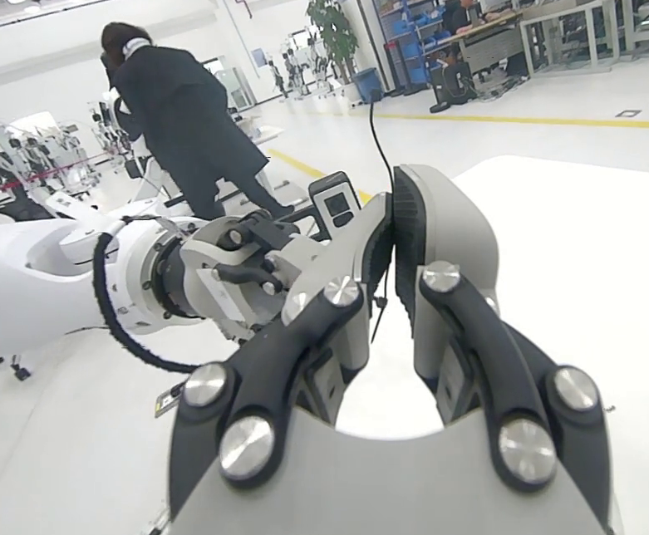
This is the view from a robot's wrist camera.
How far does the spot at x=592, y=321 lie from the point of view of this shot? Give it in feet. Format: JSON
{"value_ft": 1}

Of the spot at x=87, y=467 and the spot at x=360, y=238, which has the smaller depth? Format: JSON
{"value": "spot at x=360, y=238"}

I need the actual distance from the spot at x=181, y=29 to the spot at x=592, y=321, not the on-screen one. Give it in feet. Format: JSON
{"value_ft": 24}

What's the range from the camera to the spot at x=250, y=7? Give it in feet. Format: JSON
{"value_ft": 18}

